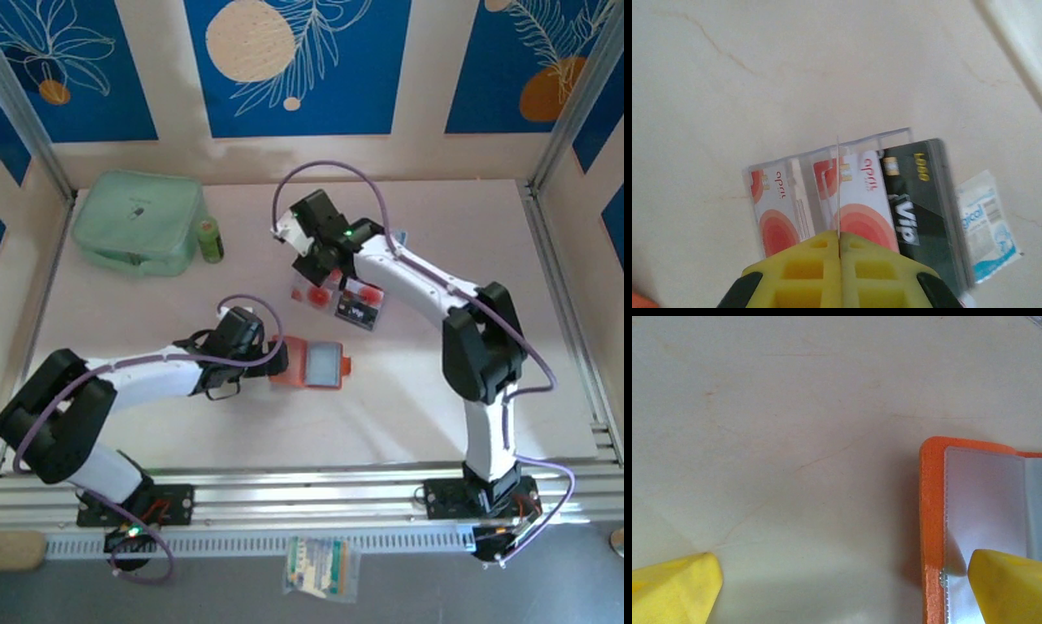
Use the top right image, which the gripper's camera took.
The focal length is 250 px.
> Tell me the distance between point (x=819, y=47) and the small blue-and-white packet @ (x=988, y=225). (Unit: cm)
26.9 centimeters
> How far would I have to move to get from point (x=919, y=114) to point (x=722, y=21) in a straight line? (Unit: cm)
21.2 centimeters
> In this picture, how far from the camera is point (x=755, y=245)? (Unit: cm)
21.0 centimeters
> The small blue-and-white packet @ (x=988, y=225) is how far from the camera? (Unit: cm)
28.6 centimeters
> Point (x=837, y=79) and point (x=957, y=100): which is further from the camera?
point (x=957, y=100)
